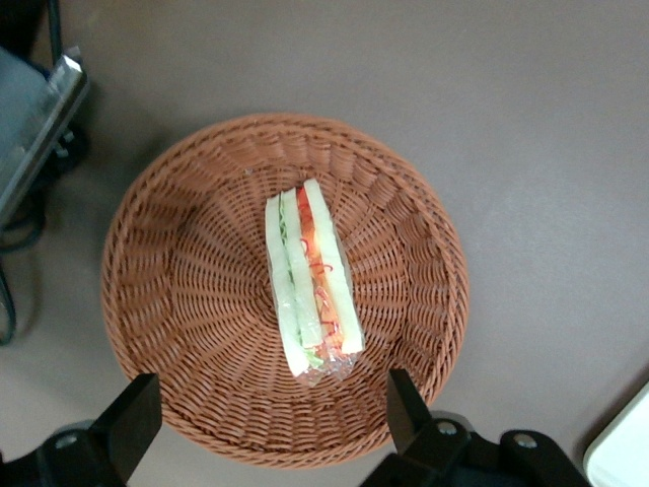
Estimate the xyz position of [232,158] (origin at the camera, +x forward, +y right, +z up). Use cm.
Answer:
(31.5, -7.6, 7.2)

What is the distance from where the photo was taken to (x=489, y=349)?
0.368 metres

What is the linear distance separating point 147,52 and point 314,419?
0.352 metres

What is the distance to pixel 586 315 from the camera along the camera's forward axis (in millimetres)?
358

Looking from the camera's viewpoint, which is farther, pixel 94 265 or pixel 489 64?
pixel 94 265

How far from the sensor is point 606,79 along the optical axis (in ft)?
1.053

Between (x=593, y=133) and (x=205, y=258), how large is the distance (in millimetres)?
349

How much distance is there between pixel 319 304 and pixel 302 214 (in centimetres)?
7.6

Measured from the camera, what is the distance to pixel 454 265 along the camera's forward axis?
298 millimetres

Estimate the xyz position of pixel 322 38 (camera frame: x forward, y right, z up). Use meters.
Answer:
(0.324, -0.004, 0.175)

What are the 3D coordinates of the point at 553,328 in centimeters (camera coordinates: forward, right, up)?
(36.2, 20.9, -7.3)

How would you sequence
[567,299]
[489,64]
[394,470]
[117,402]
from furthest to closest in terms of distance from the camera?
[567,299]
[489,64]
[117,402]
[394,470]

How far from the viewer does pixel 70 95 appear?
0.266 m

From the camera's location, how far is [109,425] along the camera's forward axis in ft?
0.360

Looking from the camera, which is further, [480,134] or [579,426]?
[579,426]

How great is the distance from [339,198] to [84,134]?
0.232 m

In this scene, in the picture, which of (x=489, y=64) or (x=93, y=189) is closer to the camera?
(x=489, y=64)

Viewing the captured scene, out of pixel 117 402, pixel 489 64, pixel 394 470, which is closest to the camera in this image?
pixel 394 470

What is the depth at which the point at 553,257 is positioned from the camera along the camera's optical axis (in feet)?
1.147

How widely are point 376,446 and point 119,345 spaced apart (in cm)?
22.9

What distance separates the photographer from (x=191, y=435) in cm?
33.5

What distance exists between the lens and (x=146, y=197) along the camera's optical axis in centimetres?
30.1

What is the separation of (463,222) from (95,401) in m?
0.401
